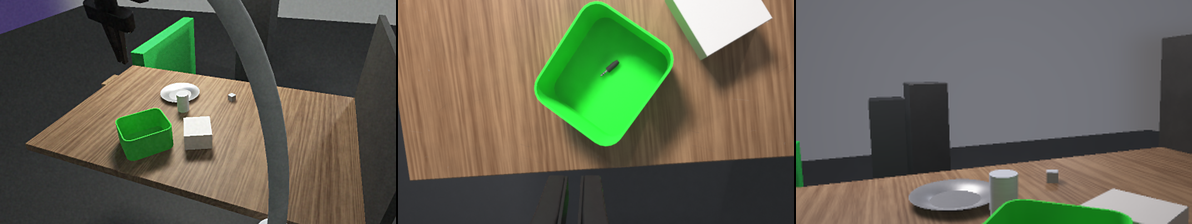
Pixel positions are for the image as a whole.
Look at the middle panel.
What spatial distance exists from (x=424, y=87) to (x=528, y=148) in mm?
228

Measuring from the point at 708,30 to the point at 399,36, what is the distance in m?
0.536

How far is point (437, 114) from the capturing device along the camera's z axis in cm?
54.1

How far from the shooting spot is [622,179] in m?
1.346

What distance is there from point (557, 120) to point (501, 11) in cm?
21.1

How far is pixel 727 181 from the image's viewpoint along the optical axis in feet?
4.136

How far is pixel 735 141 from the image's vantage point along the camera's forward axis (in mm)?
449

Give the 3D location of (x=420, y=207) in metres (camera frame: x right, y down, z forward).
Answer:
(-0.931, 0.508, 1.561)

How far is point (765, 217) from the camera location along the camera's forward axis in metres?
1.245

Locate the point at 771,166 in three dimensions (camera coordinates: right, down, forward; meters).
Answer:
(0.736, 0.226, 1.223)

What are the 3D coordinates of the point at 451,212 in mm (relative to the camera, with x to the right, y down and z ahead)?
(-754, 521, 1529)

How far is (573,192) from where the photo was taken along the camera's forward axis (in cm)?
139.5

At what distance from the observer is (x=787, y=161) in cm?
121.0

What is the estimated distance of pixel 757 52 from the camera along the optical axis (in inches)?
17.04

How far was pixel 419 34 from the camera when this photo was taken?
21.02 inches
